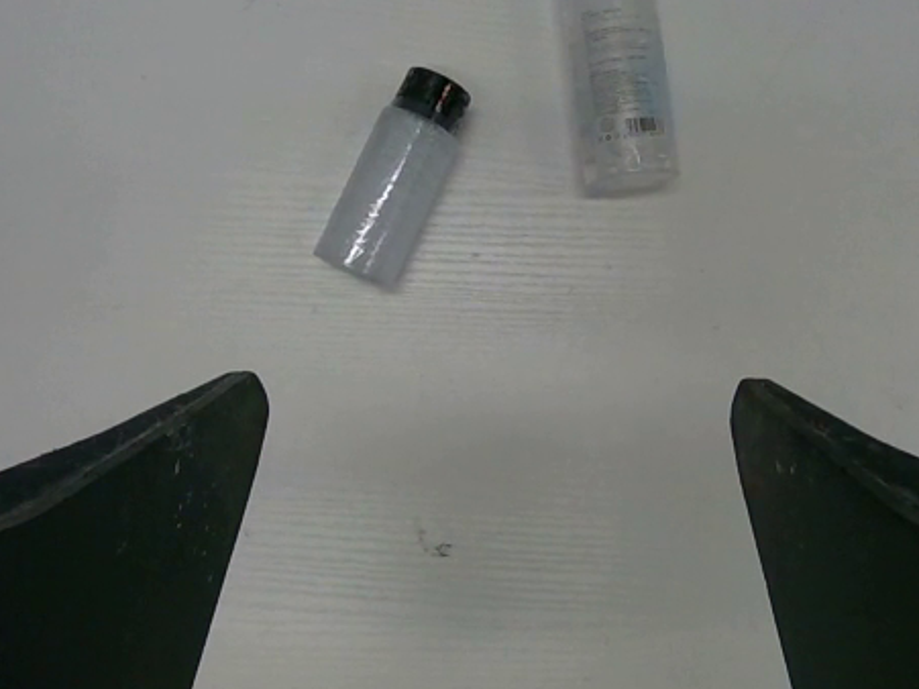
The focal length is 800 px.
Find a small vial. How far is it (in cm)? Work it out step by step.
Pixel: (406, 160)
Endpoints: (353, 271), (447, 79)
Apparent size = sqrt((447 - 353)^2 + (271 - 79)^2) = 214 px
Physical size: about 8.8 cm
Distance from the camera = focal length * physical size / apparent size = 800 * 8.8 / 214 = 32.9 cm
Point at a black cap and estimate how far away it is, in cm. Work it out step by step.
Pixel: (428, 94)
Endpoints: (404, 83), (463, 111)
Apparent size = sqrt((463 - 404)^2 + (111 - 83)^2) = 65 px
Physical size: about 2.7 cm
Distance from the camera = focal length * physical size / apparent size = 800 * 2.7 / 65 = 33.2 cm
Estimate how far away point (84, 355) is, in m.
0.340
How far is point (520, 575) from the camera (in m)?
0.347
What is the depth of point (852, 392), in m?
0.362
